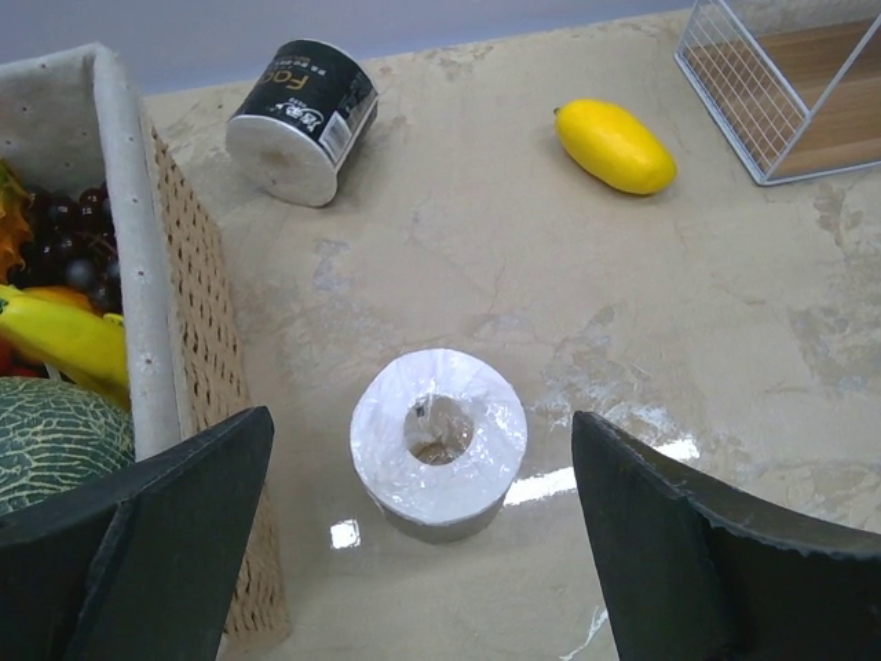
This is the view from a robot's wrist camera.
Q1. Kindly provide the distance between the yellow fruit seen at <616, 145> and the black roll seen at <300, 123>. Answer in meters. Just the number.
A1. 0.267

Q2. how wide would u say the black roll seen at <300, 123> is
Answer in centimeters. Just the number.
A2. 8.9

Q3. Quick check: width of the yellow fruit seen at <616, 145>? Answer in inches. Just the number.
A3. 2.5

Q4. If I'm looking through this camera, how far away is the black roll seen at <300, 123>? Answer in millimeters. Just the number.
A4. 419

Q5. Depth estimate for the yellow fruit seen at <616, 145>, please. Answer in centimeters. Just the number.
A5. 46.7

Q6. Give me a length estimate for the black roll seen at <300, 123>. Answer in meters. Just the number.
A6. 0.136

